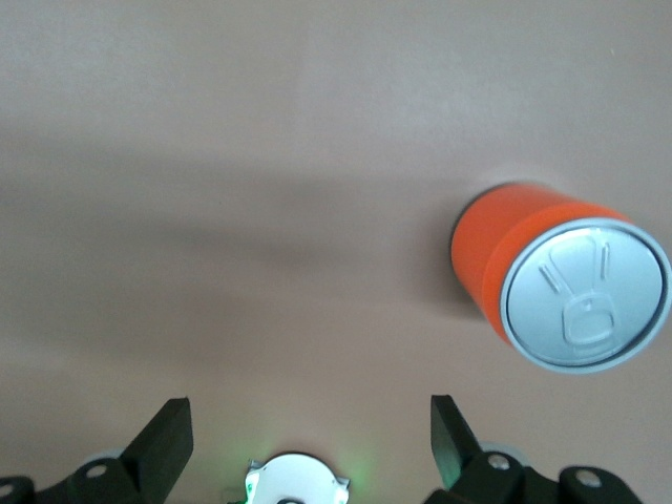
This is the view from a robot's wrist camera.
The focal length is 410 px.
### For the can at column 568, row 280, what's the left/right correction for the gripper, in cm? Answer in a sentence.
The lateral shift required before the jaws line up with the can at column 568, row 280 is 23.3 centimeters to the right.

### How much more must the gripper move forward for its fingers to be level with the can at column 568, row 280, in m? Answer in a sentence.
Only counting the approach direction, the can at column 568, row 280 is forward of the fingertip plane by 0.223 meters.

